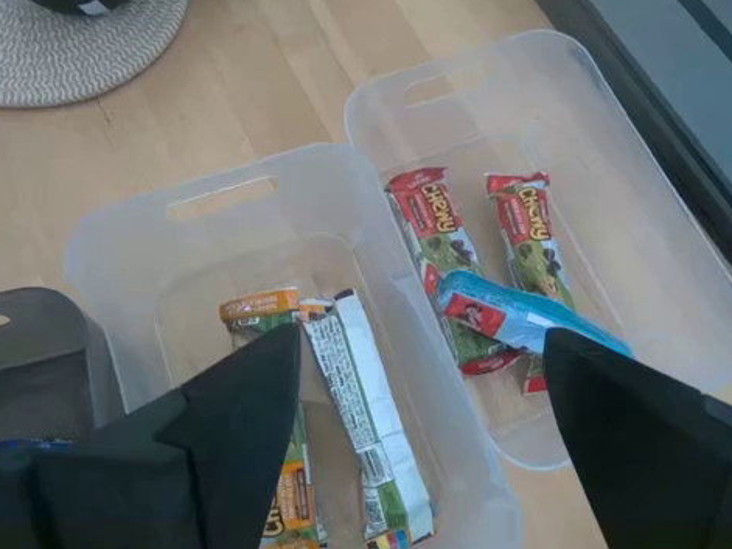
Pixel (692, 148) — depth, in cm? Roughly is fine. The depth of pixel (692, 148) is 32 centimetres.
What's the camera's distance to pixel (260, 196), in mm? Pixel (260, 196) is at a depth of 260 millimetres.
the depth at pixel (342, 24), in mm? Along the camera's viewing axis, pixel (342, 24) is 360 millimetres out.
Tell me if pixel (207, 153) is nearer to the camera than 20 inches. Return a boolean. true
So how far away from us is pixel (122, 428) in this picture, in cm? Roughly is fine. Pixel (122, 428) has a depth from the camera of 6 centimetres.
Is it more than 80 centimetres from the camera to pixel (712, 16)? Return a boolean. true
